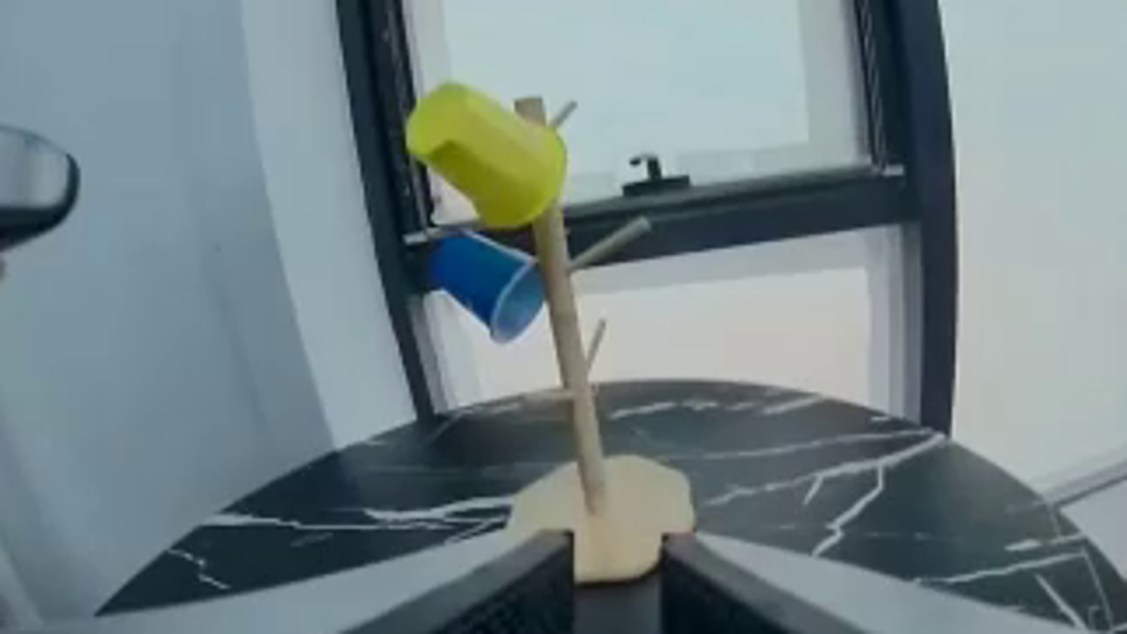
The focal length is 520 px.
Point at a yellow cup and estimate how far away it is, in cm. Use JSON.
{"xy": [509, 162], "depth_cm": 28.8}
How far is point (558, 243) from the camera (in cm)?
36.5
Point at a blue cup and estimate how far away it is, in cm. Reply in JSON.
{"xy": [498, 281], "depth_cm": 36.7}
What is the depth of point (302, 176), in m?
0.615
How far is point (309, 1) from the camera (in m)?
0.653
